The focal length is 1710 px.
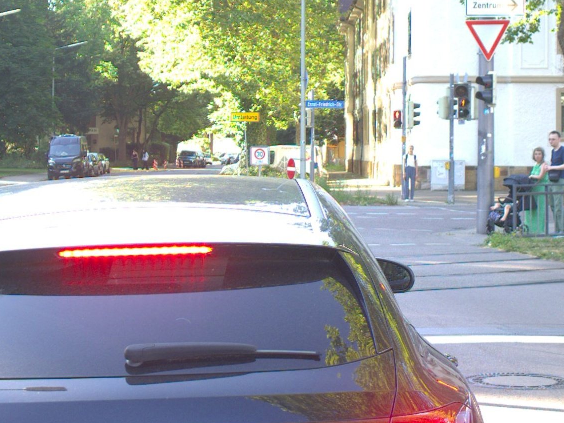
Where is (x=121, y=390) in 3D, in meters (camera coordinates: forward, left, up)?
(3.74, 0.35, -0.39)

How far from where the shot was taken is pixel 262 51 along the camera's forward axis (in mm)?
65535

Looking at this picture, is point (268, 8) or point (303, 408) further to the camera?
point (268, 8)

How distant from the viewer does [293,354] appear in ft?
12.8

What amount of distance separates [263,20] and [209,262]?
5799cm

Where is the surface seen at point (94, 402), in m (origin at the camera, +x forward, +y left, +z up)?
(3.73, 0.41, -0.41)

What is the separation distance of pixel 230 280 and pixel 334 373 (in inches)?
13.9

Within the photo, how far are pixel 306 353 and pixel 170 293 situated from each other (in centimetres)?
41

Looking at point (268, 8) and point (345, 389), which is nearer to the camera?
point (345, 389)

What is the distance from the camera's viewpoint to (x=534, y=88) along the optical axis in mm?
58462

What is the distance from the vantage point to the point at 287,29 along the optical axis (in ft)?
220

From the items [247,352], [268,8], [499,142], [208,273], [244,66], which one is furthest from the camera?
[268,8]

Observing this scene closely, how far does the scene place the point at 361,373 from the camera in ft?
12.6

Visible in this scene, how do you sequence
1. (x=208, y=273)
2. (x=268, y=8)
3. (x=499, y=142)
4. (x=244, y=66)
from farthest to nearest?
1. (x=268, y=8)
2. (x=244, y=66)
3. (x=499, y=142)
4. (x=208, y=273)

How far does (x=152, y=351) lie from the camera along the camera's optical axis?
12.3 ft

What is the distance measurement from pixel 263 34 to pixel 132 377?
62.8m

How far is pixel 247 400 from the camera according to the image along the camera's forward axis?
378cm

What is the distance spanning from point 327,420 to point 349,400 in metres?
0.11

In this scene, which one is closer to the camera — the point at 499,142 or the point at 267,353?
the point at 267,353

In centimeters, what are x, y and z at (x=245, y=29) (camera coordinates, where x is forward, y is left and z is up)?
(6605, 144, 700)

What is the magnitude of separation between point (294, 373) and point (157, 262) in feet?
1.42

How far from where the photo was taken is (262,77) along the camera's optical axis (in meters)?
62.7

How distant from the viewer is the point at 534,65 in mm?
58421
